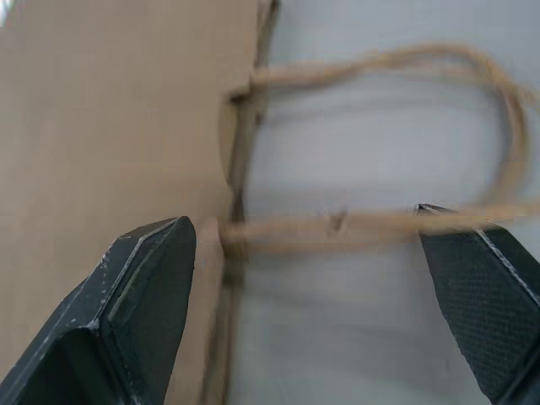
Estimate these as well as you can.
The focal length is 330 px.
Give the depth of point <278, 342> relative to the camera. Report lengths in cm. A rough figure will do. 10
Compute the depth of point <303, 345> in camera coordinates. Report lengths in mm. 101
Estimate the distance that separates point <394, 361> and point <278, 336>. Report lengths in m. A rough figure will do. 0.03
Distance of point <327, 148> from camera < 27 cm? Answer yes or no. yes
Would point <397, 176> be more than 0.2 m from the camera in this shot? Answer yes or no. no
